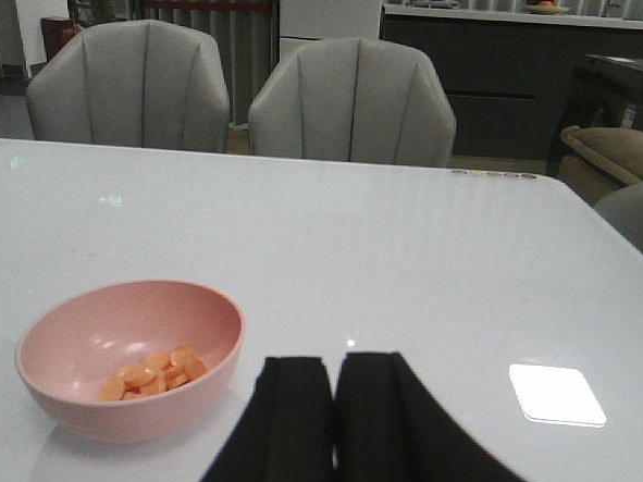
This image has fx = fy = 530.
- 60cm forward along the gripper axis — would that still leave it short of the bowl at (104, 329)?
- no
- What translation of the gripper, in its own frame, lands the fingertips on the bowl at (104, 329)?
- left: 15.3cm, then down: 11.1cm, then forward: 22.8cm
